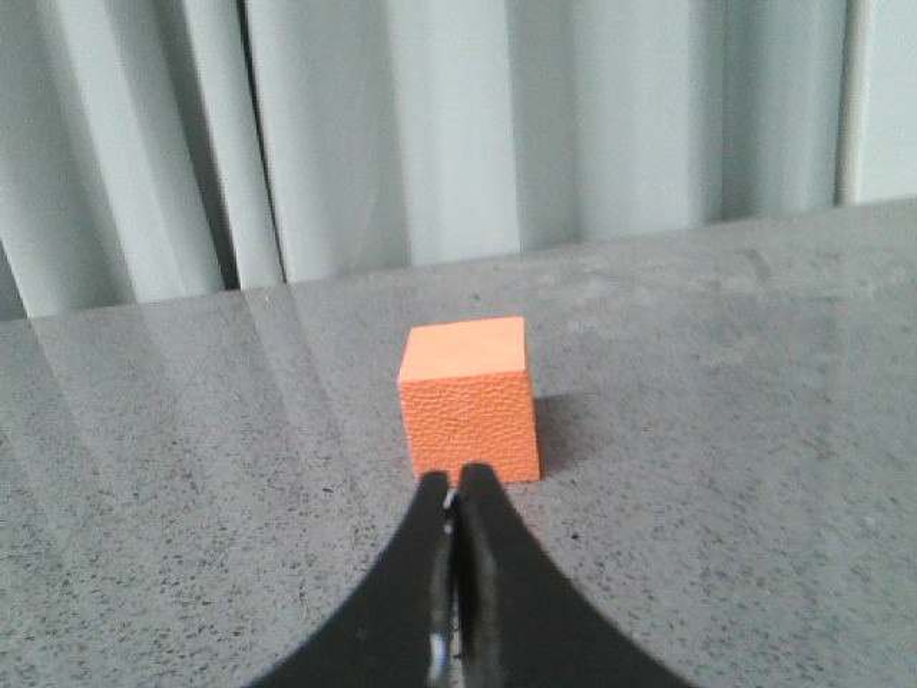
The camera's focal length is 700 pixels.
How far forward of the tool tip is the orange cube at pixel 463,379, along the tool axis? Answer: Looks like 18.4 centimeters.
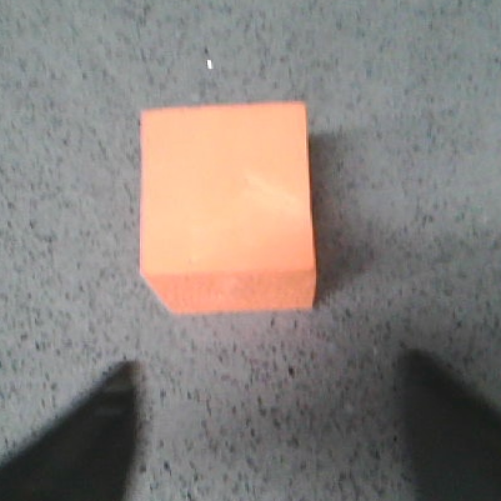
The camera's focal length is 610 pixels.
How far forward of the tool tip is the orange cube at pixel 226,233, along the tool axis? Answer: Looks like 9.6 centimeters.
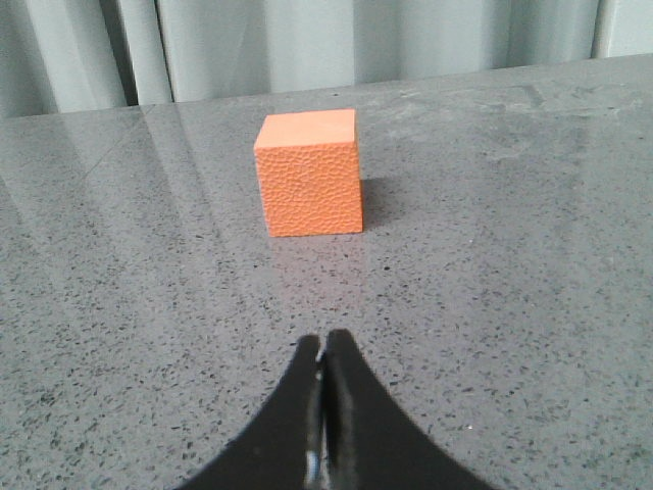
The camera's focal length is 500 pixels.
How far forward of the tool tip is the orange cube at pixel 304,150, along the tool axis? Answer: Looks like 18.2 centimeters.
